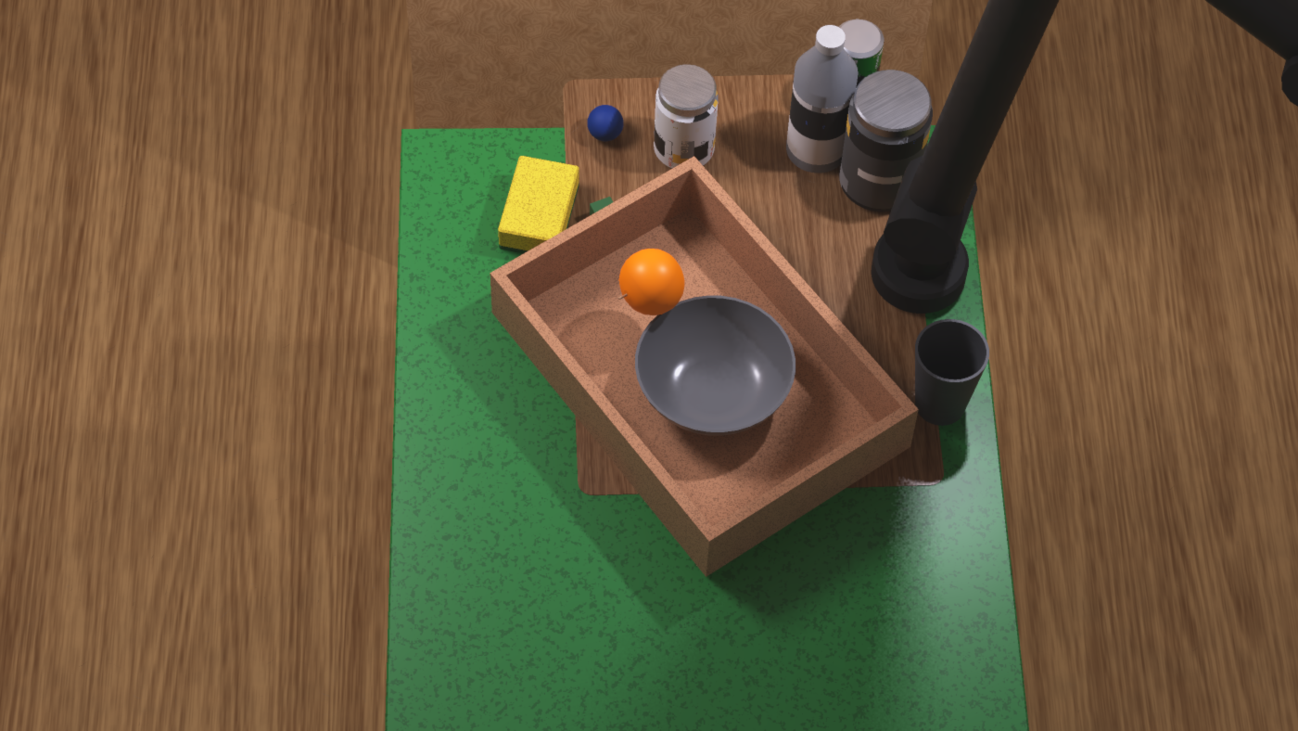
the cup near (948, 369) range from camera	2.79 m
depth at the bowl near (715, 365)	2.81 m
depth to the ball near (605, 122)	2.93 m
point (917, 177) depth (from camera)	2.72 m
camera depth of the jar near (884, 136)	2.81 m
